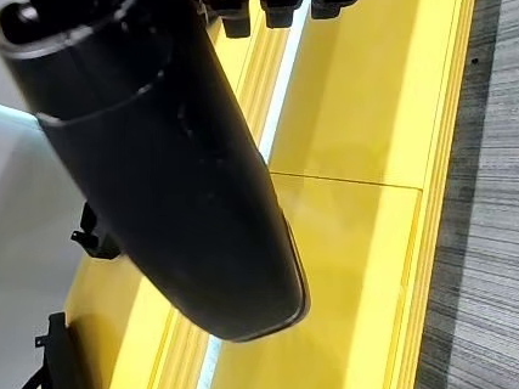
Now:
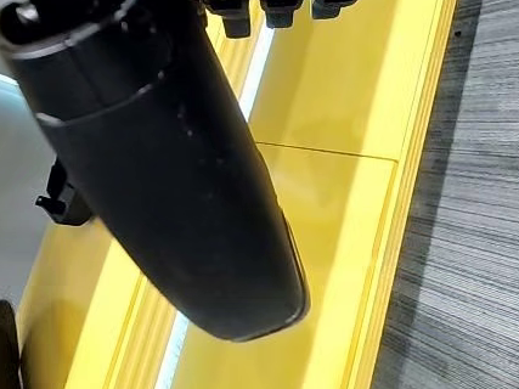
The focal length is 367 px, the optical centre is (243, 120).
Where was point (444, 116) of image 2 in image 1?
[467, 142]
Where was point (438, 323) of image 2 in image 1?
[476, 359]
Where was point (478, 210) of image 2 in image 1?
[510, 239]
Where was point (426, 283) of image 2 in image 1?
[460, 316]
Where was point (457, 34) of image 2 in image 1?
[474, 61]
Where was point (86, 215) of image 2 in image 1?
[117, 248]
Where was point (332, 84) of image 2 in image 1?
[352, 114]
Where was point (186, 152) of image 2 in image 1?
on the gripper
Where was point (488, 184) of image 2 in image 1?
[518, 211]
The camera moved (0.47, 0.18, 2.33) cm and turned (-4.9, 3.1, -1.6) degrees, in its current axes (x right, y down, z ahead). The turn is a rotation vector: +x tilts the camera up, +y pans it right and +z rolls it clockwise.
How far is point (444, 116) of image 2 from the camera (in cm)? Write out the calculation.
Match in image 1: (467, 142)
Lens distortion: small
Without the rotation = (467, 142) rotated by (4.9, -3.1, 1.6) degrees = (440, 116)
Parallax in x = 440 − 444 = -4 px, too small to triangulate
Depth ≈ 77.3 cm
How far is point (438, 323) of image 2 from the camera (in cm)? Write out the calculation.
Match in image 1: (476, 359)
Lens distortion: small
Without the rotation = (476, 359) rotated by (4.9, -3.1, 1.6) degrees = (433, 316)
Parallax in y = 316 − 323 = -7 px, too small to triangulate
Depth ≈ 65.6 cm
